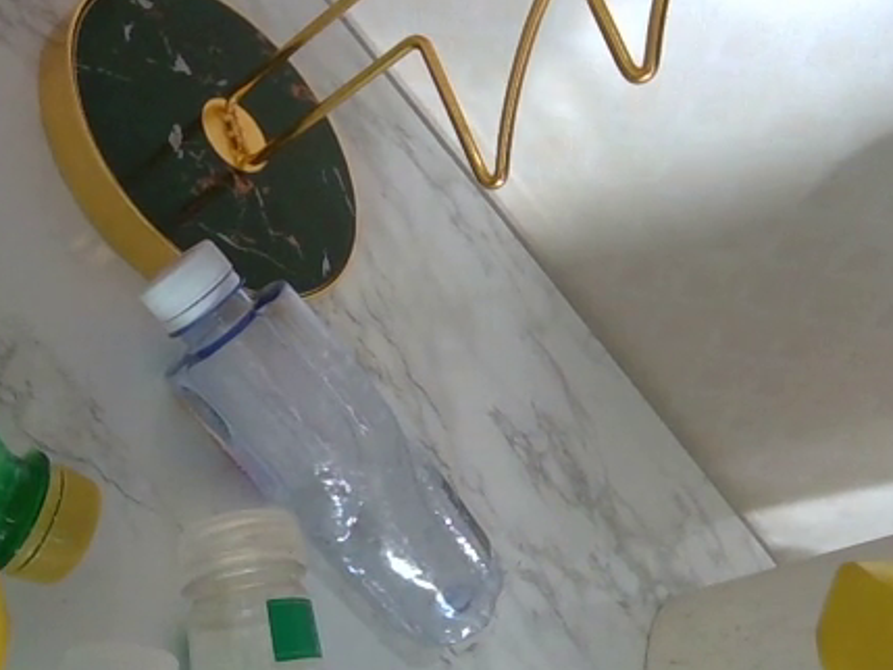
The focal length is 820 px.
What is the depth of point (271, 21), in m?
0.441
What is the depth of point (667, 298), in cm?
61.9
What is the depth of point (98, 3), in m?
0.313
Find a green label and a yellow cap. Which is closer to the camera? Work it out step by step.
Green label: pixel (292, 621), depth ≈ 25.1 cm
Yellow cap: pixel (61, 535), depth ≈ 20.4 cm
Compare the depths: 20.4 < 25.1
Closer: yellow cap
